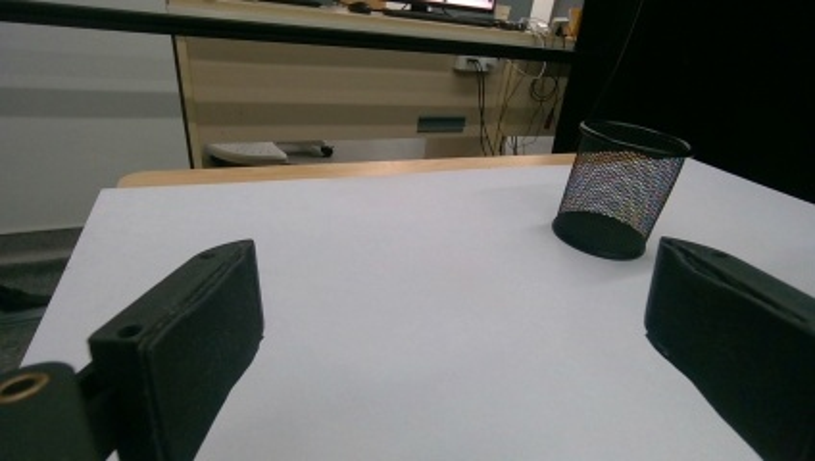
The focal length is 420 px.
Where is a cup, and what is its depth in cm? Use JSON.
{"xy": [629, 160], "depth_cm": 31.8}
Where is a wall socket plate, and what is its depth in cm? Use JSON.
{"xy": [462, 68], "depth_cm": 156.1}
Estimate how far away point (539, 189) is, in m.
0.482
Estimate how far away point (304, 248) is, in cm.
31.6
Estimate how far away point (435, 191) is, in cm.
44.4
